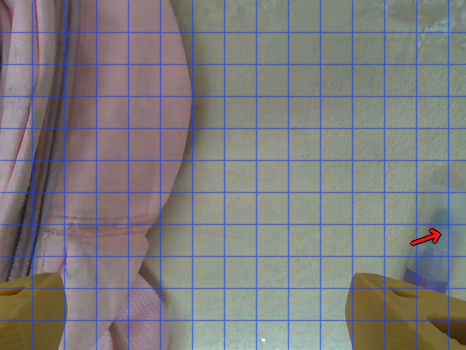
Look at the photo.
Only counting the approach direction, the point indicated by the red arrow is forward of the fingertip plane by 5 centimeters.
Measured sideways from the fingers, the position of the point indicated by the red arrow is 9 centimeters right.
